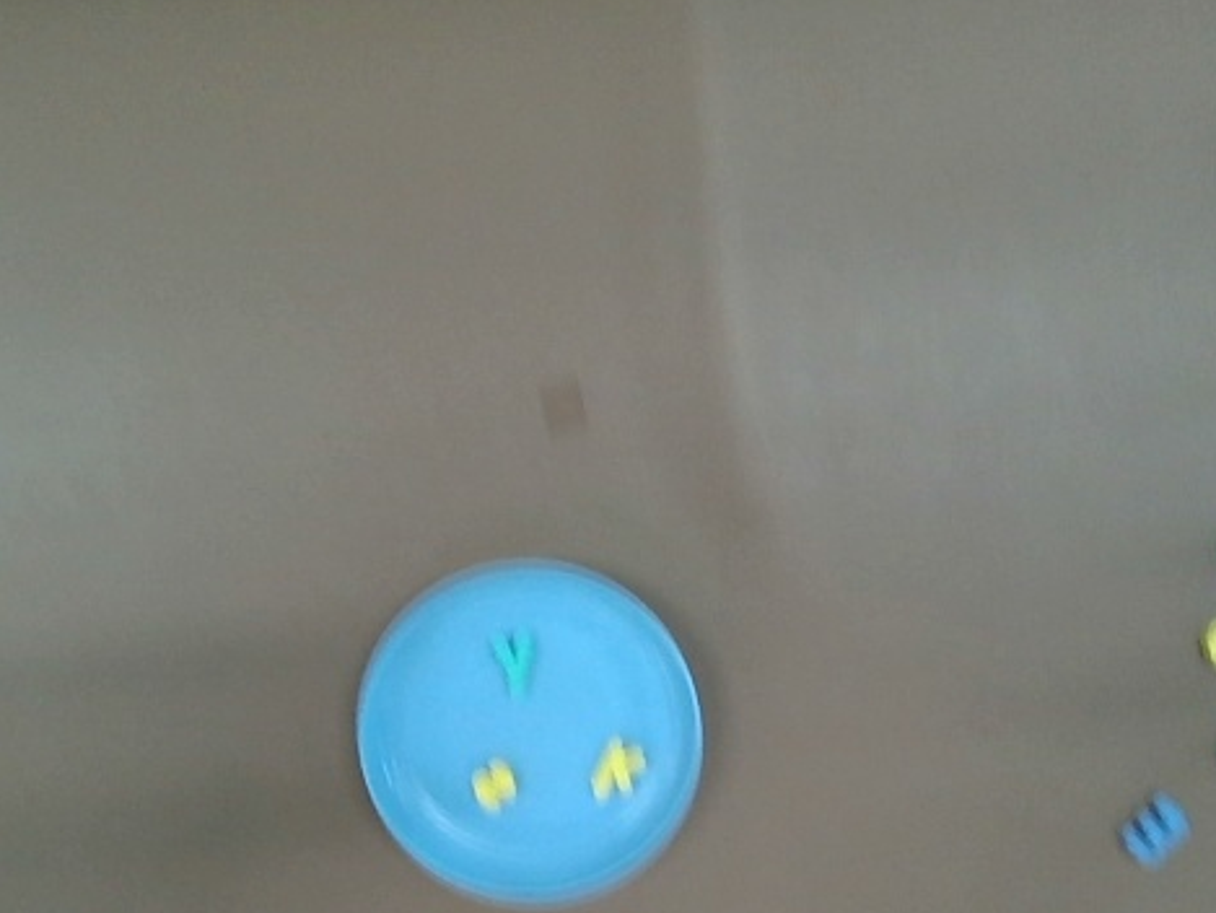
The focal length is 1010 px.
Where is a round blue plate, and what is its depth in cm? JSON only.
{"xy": [530, 670], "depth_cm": 59.5}
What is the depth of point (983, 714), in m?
0.61
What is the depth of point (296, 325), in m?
0.57
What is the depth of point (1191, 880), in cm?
61.9
